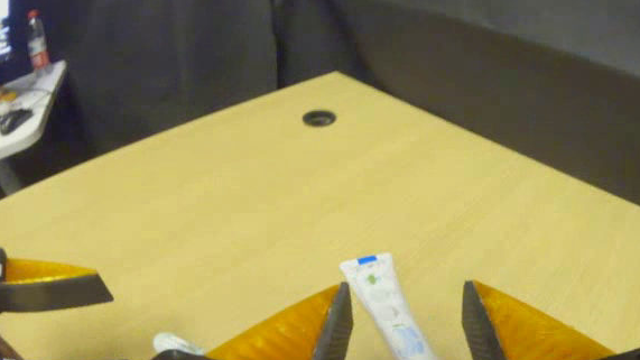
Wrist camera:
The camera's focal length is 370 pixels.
**Can you tell how far the toothpaste at 397,321 is from the camera (centimeters)? A rough figure will do.**
about 25 centimeters

**Is point 374,357 in excess of 30 centimeters from the lens? Yes or no?**
no

**Between the toothpaste at 397,321 and point 374,357, how far is it (centimeters)? A rough figure will do.**
about 4 centimeters

**Can you tell how far point 193,260 is from the camera (centimeters)? A rough figure will do.**
about 32 centimeters

**I need to know which of point 476,326 and point 604,274 is farther from the camera.**
point 604,274

**Assess if point 198,90 is at a larger distance from the camera than point 295,228. Yes or no?**
yes

**Less than 16 centimeters from the camera: is that where point 304,218 is? Yes or no?**
no

**how far apart point 476,326 and point 295,228
(Unit: centimeters) A rough figure will do.**
about 26 centimeters

